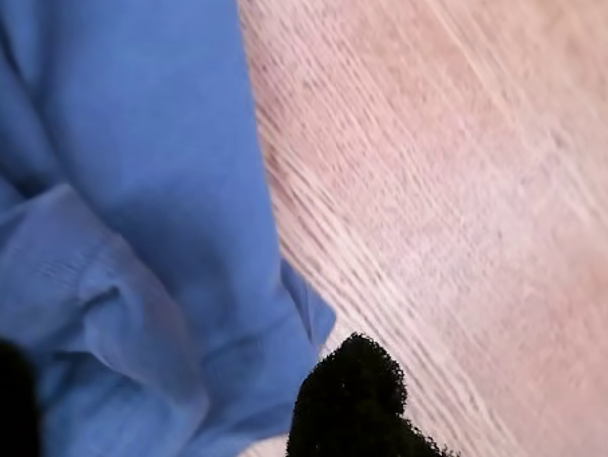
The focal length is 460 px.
(1) Work out how far the spot at column 331, row 185 is from the camera's viewpoint. Tell me briefly.
Solution: 6.7 inches or so.
(2) How much further away from here is the spot at column 406, row 233 than the spot at column 101, row 105? Answer in a sentence.
Solution: The spot at column 406, row 233 is farther by 1.4 inches.
(3) Tell me if the spot at column 488, row 271 is farther away than the spot at column 204, row 30.
Solution: Yes
(4) Tell me the distance from the viewpoint to the spot at column 592, row 101. Answer in a sentence.
Solution: Its depth is about 7.0 inches.
(5) How far apart, point to point, are the spot at column 406, row 233 and the spot at column 331, row 185? Tell me briefly.
Solution: Roughly 1.3 inches in a straight line.
(6) Find the distance between the spot at column 580, row 409 and the camera. Answer in a sentence.
Solution: Its depth is about 7.8 inches.
